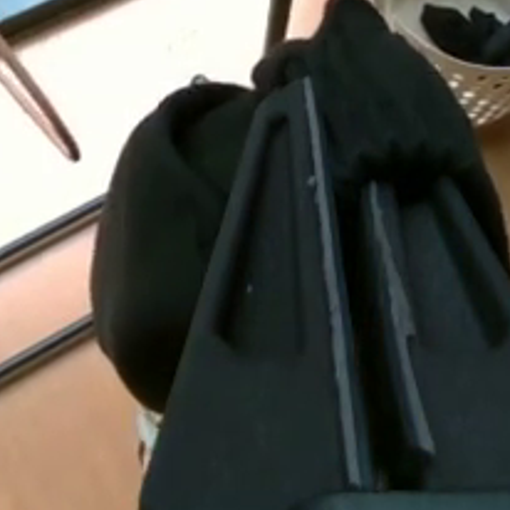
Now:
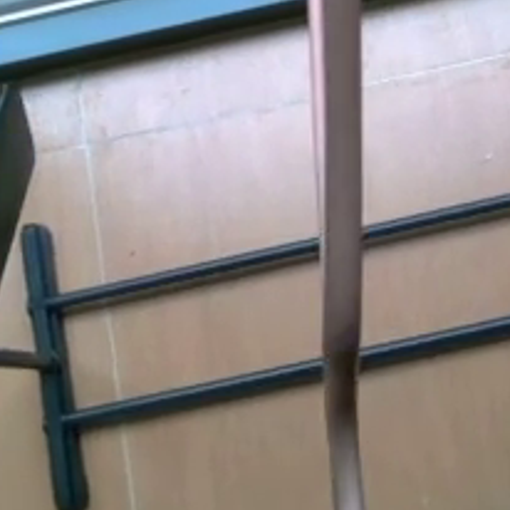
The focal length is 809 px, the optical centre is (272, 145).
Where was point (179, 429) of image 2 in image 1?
out of view
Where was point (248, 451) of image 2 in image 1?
[23, 429]
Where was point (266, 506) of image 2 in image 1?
[50, 470]
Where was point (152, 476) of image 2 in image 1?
out of view
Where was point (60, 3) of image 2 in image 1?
out of view
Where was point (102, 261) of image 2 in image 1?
out of view
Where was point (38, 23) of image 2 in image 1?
out of view
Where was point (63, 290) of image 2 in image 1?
out of view
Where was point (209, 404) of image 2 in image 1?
out of view
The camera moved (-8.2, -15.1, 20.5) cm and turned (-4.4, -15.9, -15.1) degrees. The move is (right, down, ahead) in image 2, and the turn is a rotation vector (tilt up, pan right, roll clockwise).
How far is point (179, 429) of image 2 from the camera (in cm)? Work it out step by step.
Match in image 1: out of view, so can't triangulate
Depth ≈ 109.7 cm
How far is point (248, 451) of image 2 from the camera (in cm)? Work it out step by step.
Match in image 1: (23, 429)
Lens distortion: small
Without the rotation = (23, 429) rotated by (4.4, 15.9, 15.1) degrees = (203, 308)
Shift in y = 308 - 451 = -143 px
Pixels from centre = 308 - 145 = 163 px
Depth = (focal length · move down - pixels from centre · move ahead) / shift = (809 · (-15.1) - 163 · 20.5) / (-143) = (-12215.9 - 3341.5) / (-143) = -15557.4 / (-143) = 108.8 cm
